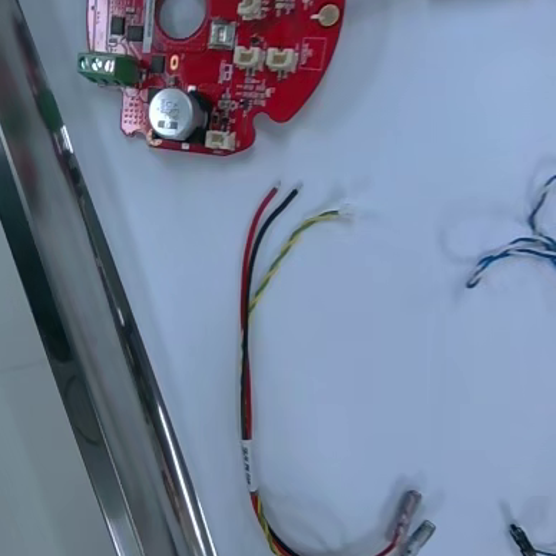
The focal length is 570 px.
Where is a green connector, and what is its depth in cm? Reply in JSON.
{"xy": [103, 69], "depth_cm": 19.0}
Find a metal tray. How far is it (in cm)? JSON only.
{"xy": [93, 346], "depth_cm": 21.4}
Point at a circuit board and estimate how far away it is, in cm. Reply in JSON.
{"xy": [272, 36], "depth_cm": 17.9}
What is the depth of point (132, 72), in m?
0.196
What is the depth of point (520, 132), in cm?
18.4
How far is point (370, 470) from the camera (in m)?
0.224
